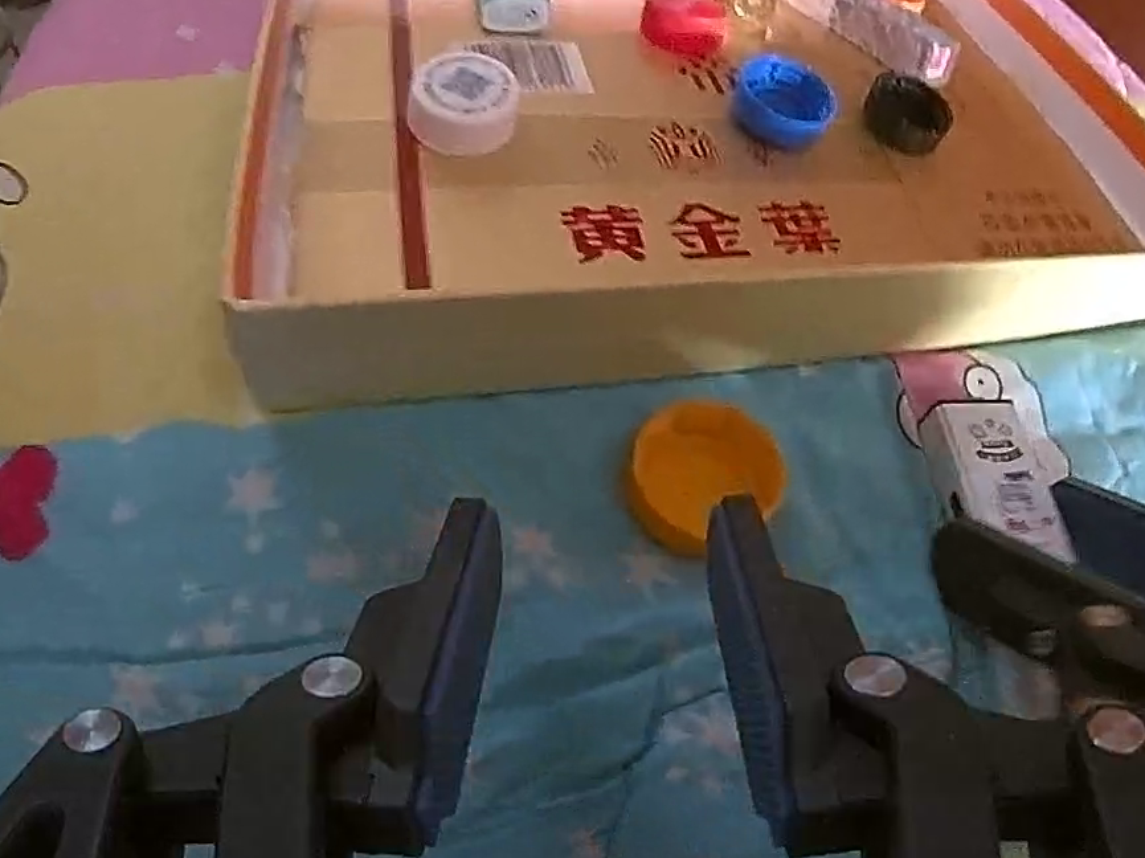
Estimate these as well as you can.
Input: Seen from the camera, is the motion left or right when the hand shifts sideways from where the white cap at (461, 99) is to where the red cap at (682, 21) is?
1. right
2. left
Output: 1.
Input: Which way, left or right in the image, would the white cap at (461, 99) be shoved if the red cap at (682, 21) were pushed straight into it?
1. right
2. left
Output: 2.
